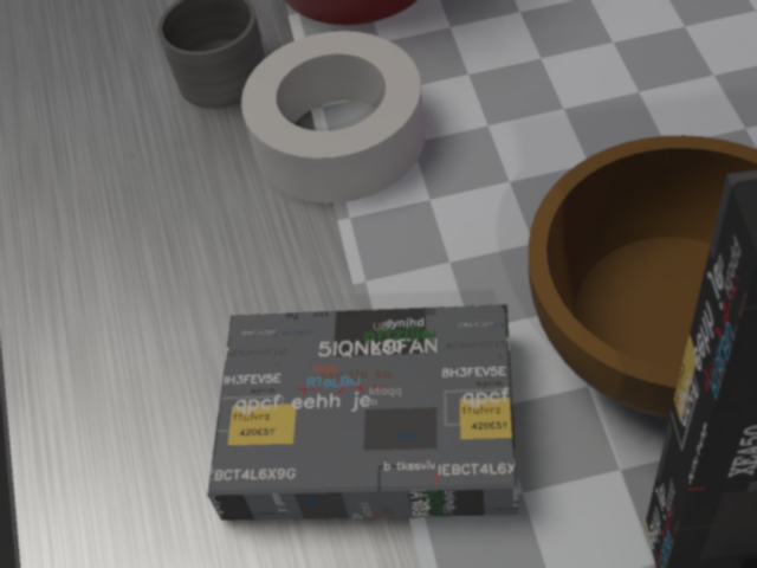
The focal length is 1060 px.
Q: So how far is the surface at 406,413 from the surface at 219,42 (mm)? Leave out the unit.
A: 162
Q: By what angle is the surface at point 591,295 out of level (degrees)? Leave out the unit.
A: 0
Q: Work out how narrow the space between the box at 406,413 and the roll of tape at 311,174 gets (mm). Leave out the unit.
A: 48
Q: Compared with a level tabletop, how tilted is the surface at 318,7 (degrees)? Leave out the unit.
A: 73
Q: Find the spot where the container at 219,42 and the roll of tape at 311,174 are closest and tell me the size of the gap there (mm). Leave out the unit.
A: 9
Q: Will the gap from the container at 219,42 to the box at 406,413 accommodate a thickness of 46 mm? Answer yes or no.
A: yes
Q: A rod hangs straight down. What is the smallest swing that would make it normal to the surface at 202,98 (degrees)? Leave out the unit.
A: 87
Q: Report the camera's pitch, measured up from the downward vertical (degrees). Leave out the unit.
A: 37
